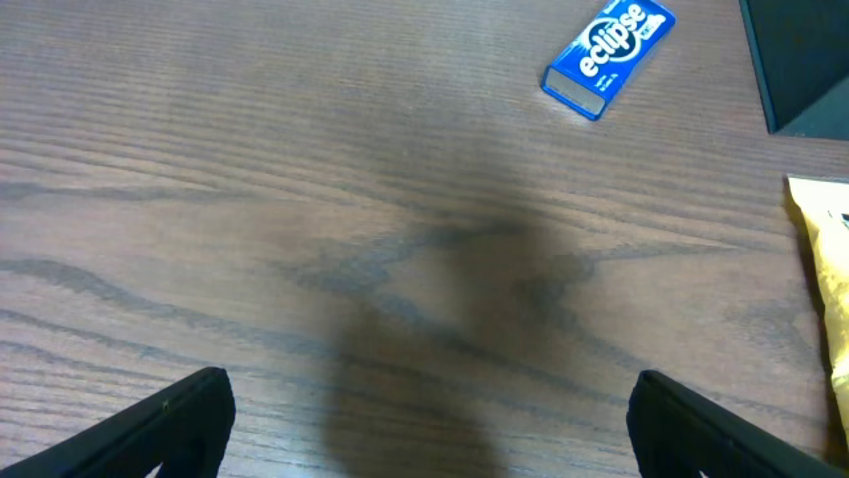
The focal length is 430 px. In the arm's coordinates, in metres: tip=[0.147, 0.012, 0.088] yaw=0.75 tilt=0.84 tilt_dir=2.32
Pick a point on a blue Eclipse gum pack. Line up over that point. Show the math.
Blue Eclipse gum pack: at (609, 59)
Spot straight below the gripper: (424, 402)
Gap right in the picture ≈ 0.096 m
Gap up in the picture ≈ 0.173 m
Picture right, in the arm's axes = (cos(yaw), sin(yaw)) = (cos(0.75), sin(0.75)) = (0.732, 0.682)
Picture up, in the arm's axes = (-sin(yaw), cos(yaw)) = (-0.682, 0.732)
Move = gap right · picture right + gap up · picture up = 0.096 · (0.732, 0.682) + 0.173 · (-0.682, 0.732) = (-0.048, 0.192) m
Goal = tip + move = (0.147, 0.012) + (-0.048, 0.192) = (0.099, 0.204) m
Distance to move = √((-0.048)² + 0.192²) = 0.198 m
Lined up before moving (within 0.02 m)? 0.198 ≥ 0.02, so no
